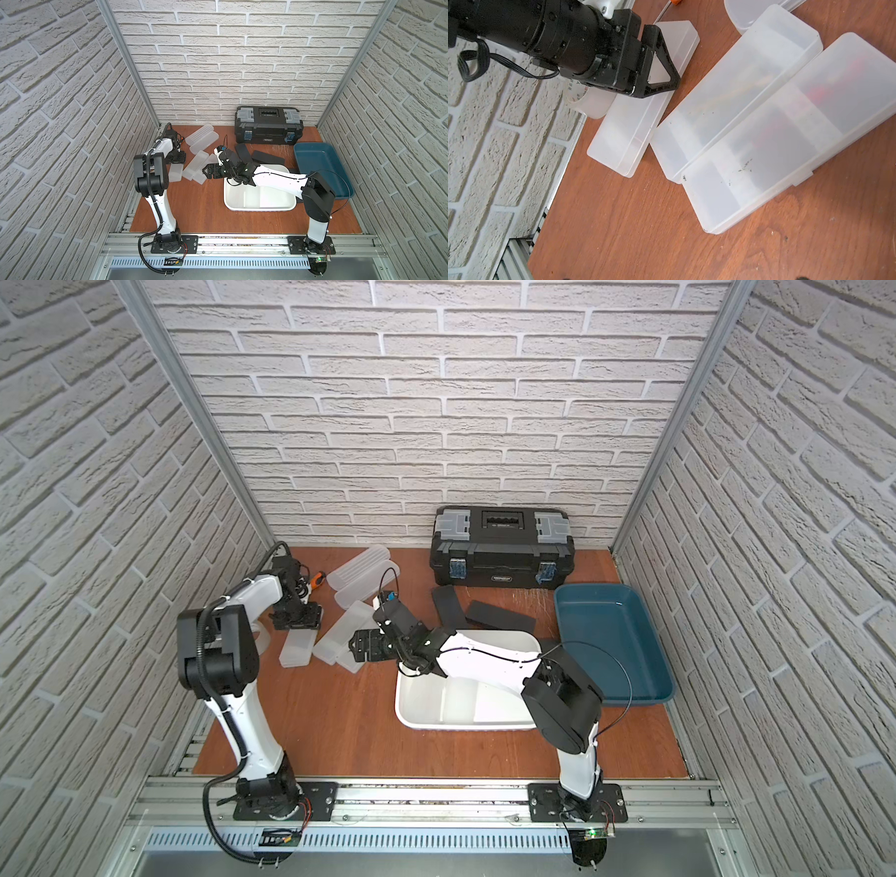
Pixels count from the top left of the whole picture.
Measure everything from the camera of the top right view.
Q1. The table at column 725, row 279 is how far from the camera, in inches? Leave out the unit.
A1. 9.0

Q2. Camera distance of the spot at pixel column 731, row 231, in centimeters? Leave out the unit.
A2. 24.0

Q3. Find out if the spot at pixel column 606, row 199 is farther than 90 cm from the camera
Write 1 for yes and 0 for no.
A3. 0

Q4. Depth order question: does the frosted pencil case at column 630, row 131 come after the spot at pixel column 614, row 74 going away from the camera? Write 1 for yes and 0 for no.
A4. 1

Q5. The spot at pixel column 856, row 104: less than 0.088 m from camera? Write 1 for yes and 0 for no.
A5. 0

